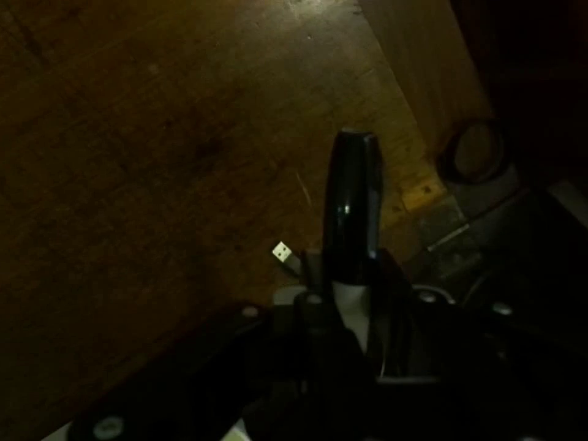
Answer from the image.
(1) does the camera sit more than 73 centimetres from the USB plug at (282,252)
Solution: No
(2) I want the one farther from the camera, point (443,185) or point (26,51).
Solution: point (443,185)
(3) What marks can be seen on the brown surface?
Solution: Scratches and dark stains
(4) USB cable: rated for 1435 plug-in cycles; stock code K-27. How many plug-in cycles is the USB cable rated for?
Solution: The USB cable is rated for 1435 plug-in cycles.
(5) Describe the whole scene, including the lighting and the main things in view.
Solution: This is a dim view looking down on a worn brown wooden surface. A glossy black object with a rounded end stands out in the middle, with a small metal USB plug beside it. Dark gripper parts fill the bottom of the picture, and more dark, hard-to-make-out objects sit on the right.
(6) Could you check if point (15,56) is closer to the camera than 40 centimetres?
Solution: Yes
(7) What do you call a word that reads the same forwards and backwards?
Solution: A word that reads the same in both directions is called a palindrome.
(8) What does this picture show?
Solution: It shows a dimly lit, worn wooden surface seen from above, with a shiny black object, a USB plug and dark gripper parts in view.
